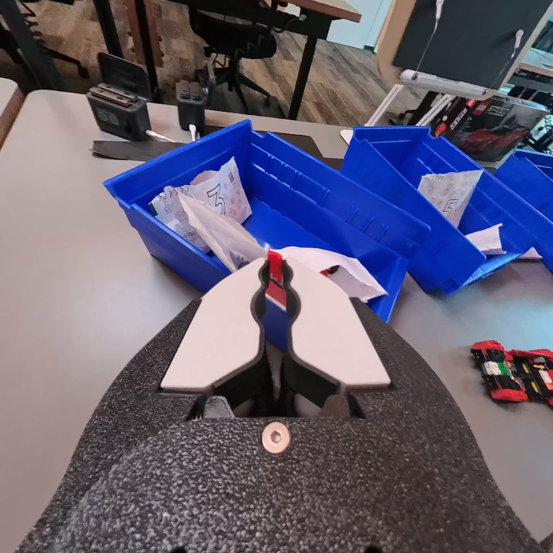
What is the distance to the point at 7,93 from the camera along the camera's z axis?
0.37m

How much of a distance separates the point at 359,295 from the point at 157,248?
238mm

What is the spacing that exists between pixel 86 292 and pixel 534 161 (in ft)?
3.00

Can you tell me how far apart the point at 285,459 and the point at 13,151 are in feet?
1.68

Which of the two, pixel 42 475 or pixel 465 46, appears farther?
pixel 465 46

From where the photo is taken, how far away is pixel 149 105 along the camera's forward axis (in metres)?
0.46

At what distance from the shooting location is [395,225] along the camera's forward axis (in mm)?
298

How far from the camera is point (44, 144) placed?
0.35 metres

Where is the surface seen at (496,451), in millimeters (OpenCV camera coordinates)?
(246, 195, 259)

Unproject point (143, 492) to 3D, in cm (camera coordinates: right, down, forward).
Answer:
(-2.4, 4.0, 4.3)

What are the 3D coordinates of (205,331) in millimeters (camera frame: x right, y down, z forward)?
(-25, 19, 81)

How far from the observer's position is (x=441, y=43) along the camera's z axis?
1.302ft

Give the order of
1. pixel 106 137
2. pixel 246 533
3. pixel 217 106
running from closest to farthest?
1. pixel 246 533
2. pixel 106 137
3. pixel 217 106

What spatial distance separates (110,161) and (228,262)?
0.34 m

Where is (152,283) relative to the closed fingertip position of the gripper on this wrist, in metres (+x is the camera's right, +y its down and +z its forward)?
(-0.145, 0.017, 0.128)

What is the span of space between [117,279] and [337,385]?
284 millimetres

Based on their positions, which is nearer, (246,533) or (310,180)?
(246,533)

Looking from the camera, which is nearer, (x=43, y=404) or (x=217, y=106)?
(x=43, y=404)

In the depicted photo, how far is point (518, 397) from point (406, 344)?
0.33m

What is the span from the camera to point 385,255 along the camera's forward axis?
0.33m

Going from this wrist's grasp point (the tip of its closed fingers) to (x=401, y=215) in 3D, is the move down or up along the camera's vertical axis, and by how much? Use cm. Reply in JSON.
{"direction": "up", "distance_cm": 6.6}

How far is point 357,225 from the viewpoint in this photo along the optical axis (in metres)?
0.32

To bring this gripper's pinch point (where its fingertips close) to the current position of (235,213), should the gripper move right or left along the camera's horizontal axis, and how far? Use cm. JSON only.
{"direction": "left", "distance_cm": 5.6}

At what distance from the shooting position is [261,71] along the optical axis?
7.999ft

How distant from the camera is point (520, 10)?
1.318ft

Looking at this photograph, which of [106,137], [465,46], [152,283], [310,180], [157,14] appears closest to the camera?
[152,283]

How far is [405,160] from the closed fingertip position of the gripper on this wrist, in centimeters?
52.2
